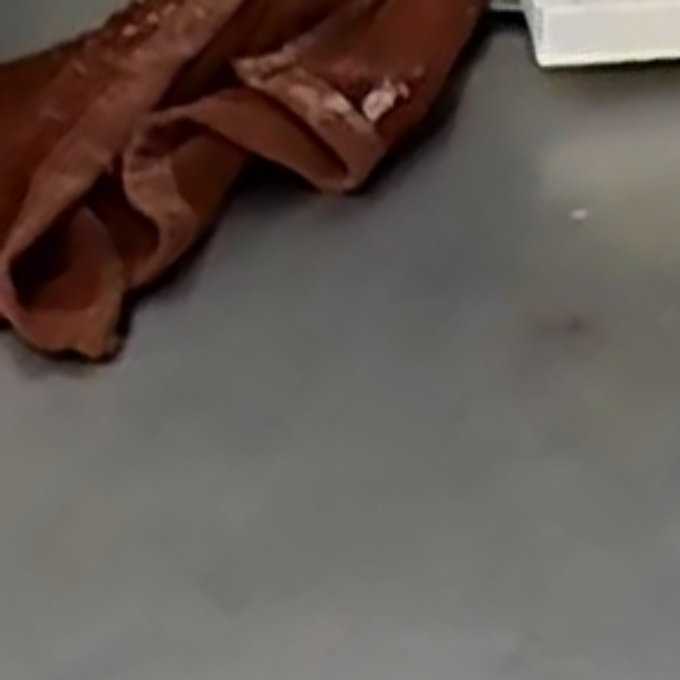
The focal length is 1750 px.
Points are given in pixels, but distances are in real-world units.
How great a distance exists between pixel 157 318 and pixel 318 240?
5.8 centimetres

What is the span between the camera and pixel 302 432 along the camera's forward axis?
46.2 centimetres

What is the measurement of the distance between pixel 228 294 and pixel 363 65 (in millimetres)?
102

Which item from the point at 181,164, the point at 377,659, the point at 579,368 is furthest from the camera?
the point at 181,164

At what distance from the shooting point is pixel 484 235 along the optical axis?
0.531 m

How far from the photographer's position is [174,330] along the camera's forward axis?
51.3cm

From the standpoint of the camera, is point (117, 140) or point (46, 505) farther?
point (117, 140)

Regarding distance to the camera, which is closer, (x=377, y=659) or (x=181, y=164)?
(x=377, y=659)

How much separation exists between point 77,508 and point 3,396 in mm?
65

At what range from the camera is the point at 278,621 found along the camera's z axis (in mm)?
420

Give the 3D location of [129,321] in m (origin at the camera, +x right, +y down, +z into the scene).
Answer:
(-0.062, -0.006, 0.515)

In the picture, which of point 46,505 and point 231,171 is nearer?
point 46,505

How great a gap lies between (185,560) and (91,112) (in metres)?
0.185

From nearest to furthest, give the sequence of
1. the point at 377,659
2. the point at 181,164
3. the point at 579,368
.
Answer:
1. the point at 377,659
2. the point at 579,368
3. the point at 181,164

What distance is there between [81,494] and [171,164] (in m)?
0.139

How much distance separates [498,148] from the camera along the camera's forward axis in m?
0.572

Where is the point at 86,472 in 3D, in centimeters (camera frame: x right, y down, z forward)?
(-6.5, 3.4, 45.6)

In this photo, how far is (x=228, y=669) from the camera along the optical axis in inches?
16.31

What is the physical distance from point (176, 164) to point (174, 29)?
0.058 m

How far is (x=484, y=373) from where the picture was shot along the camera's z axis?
47.9cm

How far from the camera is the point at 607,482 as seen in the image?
44.2 cm

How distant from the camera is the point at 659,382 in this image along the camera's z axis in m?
0.468

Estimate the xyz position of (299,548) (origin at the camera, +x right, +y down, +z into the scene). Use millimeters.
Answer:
(-10, 50, 432)
